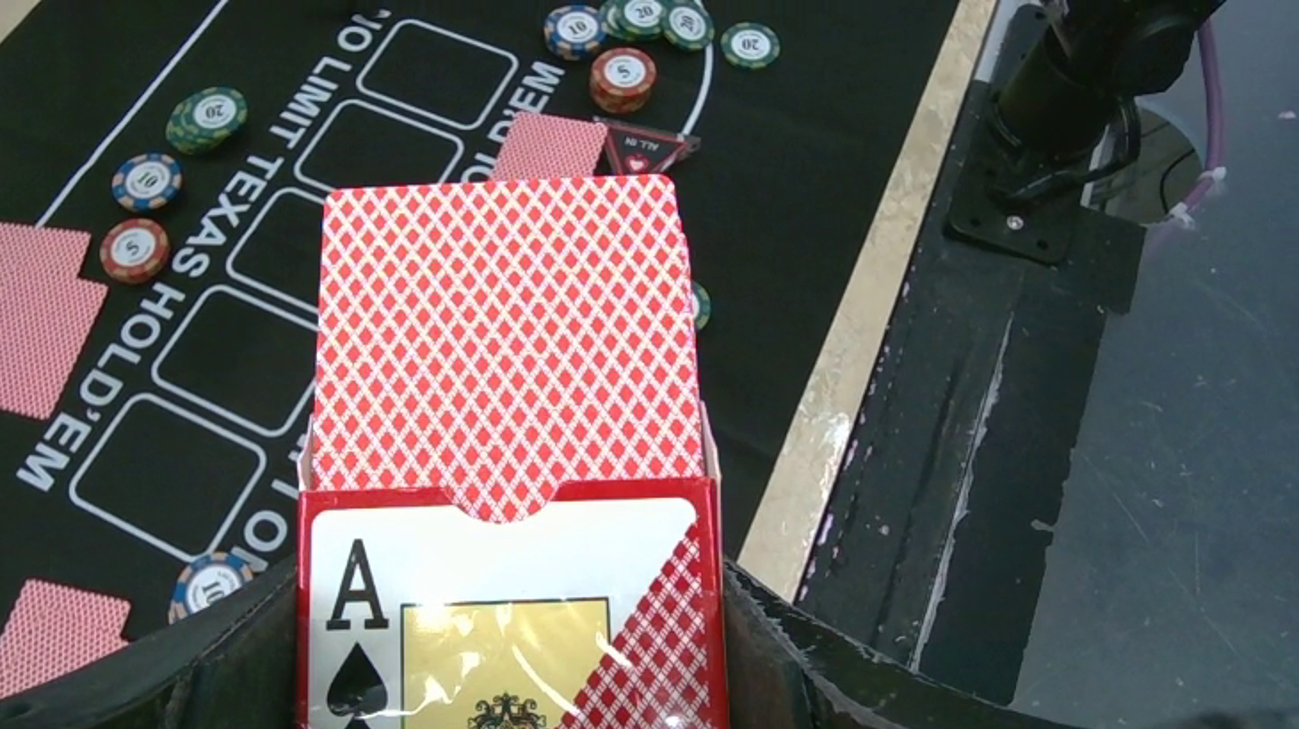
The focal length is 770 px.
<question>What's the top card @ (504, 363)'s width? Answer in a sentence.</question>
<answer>Edge to edge, the top card @ (504, 363) spans 6.2 cm.</answer>
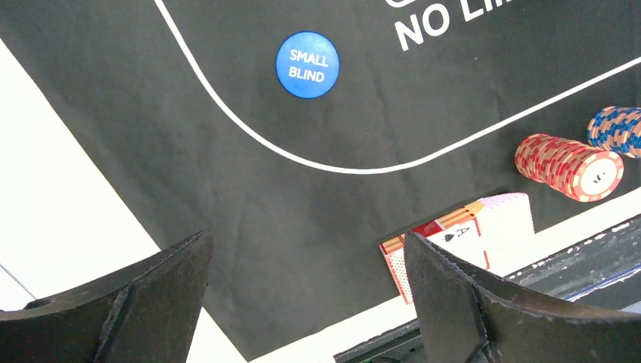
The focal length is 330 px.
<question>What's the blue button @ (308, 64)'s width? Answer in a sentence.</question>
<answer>Edge to edge, the blue button @ (308, 64) spans 4.8 cm.</answer>
